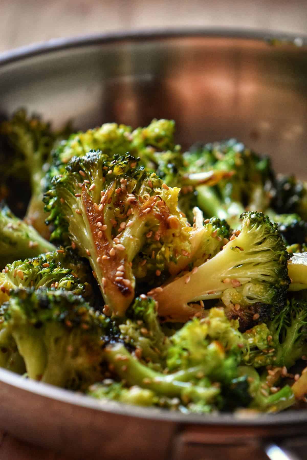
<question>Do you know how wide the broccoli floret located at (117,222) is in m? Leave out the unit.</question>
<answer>0.036</answer>
